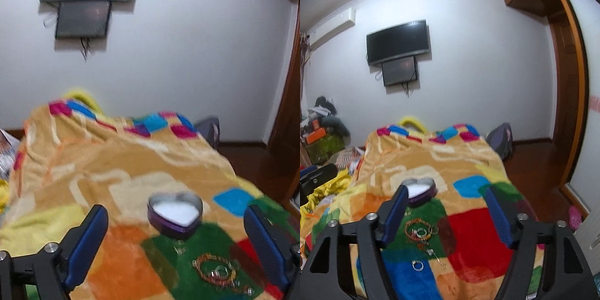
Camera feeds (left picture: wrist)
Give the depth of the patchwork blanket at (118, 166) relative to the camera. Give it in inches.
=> 18.5 in.
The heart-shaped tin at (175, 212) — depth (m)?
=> 0.340 m.
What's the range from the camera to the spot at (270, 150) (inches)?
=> 79.4 in.
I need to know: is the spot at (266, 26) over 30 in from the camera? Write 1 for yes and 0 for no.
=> 1
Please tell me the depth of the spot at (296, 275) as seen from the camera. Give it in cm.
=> 4.8 cm.
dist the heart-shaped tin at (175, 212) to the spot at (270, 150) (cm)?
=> 216.0 cm.
